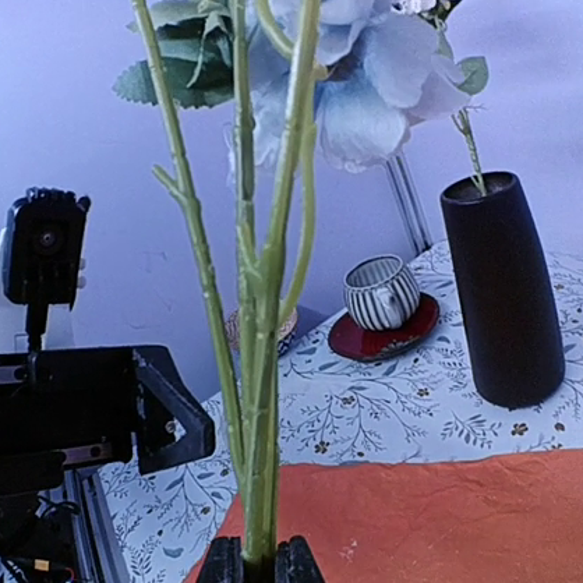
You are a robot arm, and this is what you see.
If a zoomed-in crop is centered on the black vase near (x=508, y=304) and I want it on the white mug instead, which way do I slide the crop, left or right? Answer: left
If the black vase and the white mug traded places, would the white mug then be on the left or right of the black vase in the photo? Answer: right
